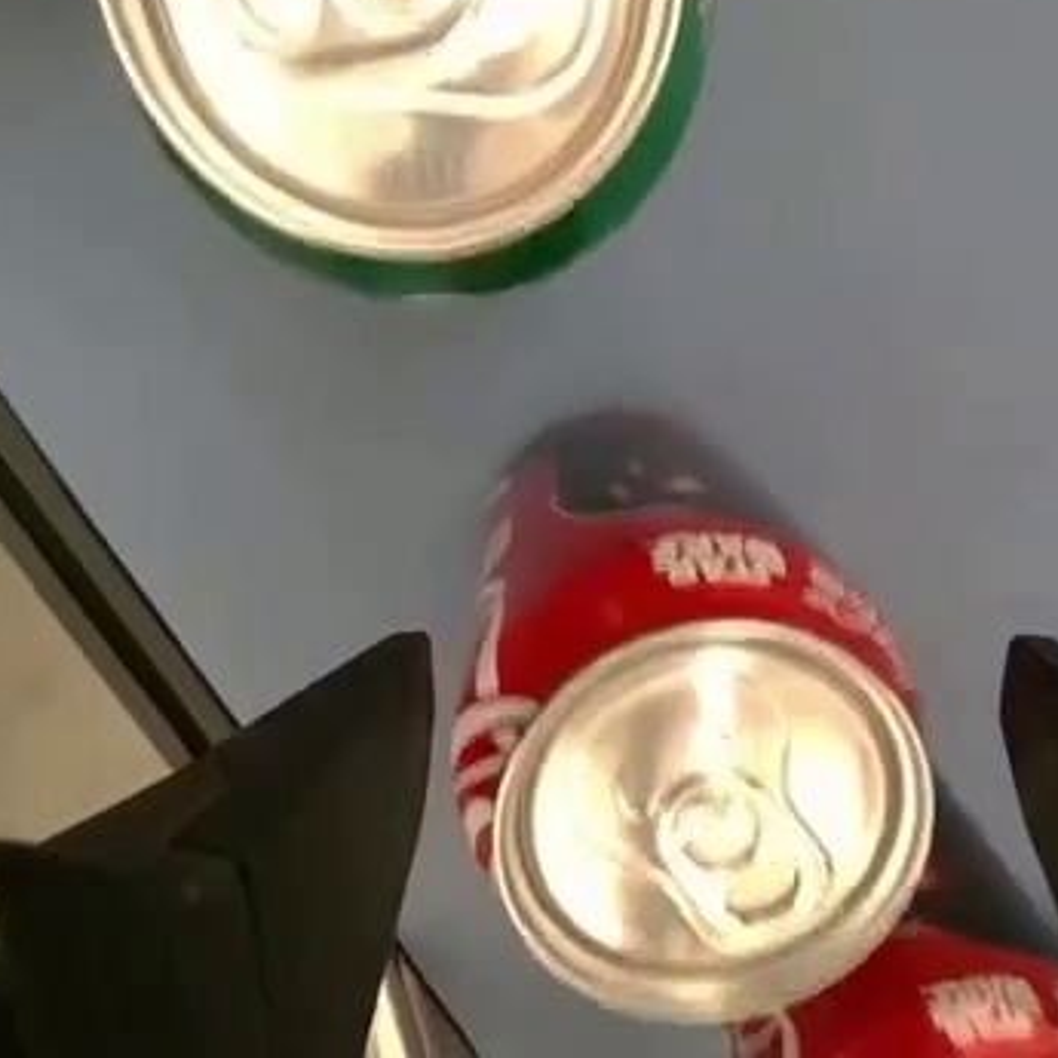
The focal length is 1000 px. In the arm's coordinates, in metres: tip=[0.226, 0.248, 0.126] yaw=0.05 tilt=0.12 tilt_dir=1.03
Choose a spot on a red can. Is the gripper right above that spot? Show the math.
Red can: at (709, 829)
Where the gripper would land: (728, 671)
Offset right in the image ≈ -0.001 m
Offset up in the image ≈ -0.019 m
Image right, in the arm's axes = (cos(yaw), sin(yaw)) = (cos(0.05), sin(0.05)) = (0.999, 0.050)
Image up, in the arm's axes = (-sin(yaw), cos(yaw)) = (-0.050, 0.999)
Move = offset right × image right + offset up × image up = -0.001 × (0.999, 0.050) + (-0.019) × (-0.050, 0.999) = (0.000, -0.019) m
New position = tip + move = (0.226, 0.248) + (0.000, -0.019) = (0.226, 0.229) m
Length of the move = √(0.000² + (-0.019)²) = 0.019 m
Lined up (within 0.02 m)? 0.019 < 0.02, so yes
